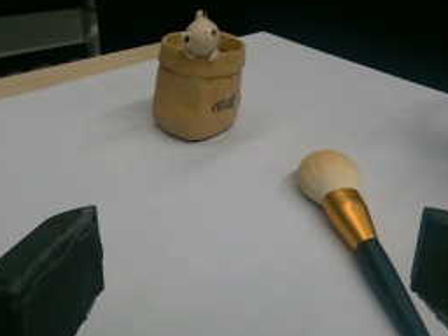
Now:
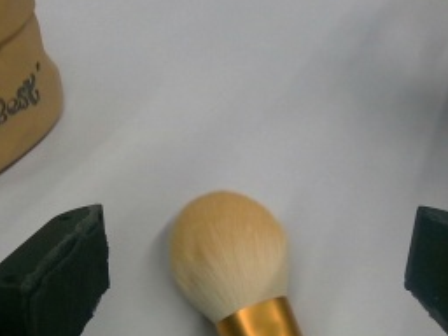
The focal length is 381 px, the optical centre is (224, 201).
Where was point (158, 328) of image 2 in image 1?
[288, 207]
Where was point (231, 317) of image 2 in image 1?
[331, 193]
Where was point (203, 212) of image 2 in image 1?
[319, 154]
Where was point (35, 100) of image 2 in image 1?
[232, 106]
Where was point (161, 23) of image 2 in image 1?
[285, 95]
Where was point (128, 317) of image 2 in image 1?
[272, 201]
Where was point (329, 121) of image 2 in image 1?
[385, 149]
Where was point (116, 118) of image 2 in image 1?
[262, 129]
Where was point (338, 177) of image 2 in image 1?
[389, 172]
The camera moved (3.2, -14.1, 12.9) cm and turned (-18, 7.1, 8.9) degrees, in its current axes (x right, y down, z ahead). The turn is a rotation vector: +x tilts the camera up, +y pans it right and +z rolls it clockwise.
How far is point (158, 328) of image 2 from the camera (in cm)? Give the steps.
Match in image 1: (288, 207)
Lens distortion: small
With the camera's turn undone = (288, 207) rotated by (18, -7.1, -8.9) degrees = (233, 78)
Parallax in y = 78 - 328 = -250 px
Pixels from centre = 78 - 201 = -123 px
Depth = (focal length * move down - pixels from centre * move ahead) / parallax = (381 * (-14.1) - (-123) * 12.9) / (-250) = (-5372.1 - (-1586.7)) / (-250) = -3785.4 / (-250) = 15.1 cm
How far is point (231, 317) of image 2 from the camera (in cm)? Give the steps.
Match in image 1: (331, 193)
Lens distortion: small
With the camera's turn undone = (331, 193) rotated by (18, -7.1, -8.9) degrees = (274, 57)
Parallax in y = 57 - 317 = -260 px
Pixels from centre = 57 - 201 = -144 px
Depth = (focal length * move down - pixels from centre * move ahead) / parallax = (381 * (-14.1) - (-144) * 12.9) / (-260) = (-5372.1 - (-1857.6)) / (-260) = -3514.5 / (-260) = 13.5 cm
